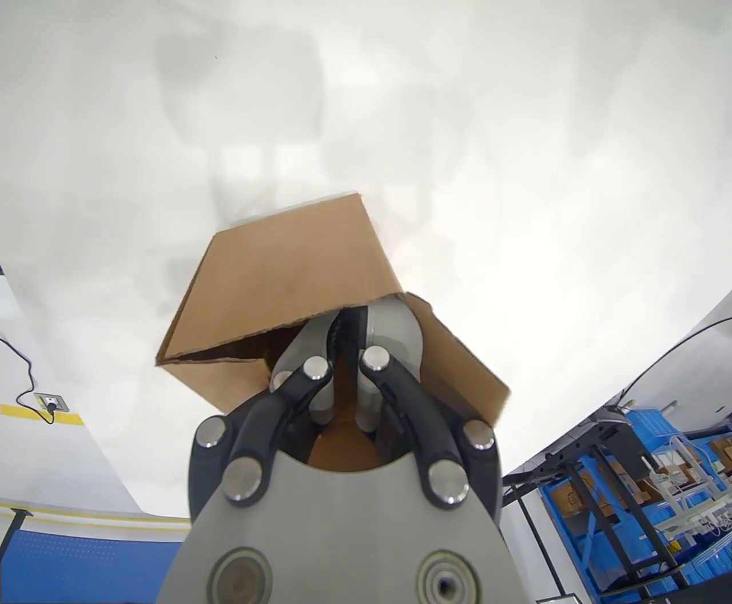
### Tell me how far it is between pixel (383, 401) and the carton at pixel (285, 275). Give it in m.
About 0.057 m.

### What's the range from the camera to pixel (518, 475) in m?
About 2.129 m.

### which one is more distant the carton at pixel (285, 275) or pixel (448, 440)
The carton at pixel (285, 275).

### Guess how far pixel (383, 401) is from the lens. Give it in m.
About 0.079 m.

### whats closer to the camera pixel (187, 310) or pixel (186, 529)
Pixel (187, 310).

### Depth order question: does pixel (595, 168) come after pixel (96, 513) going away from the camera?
No.

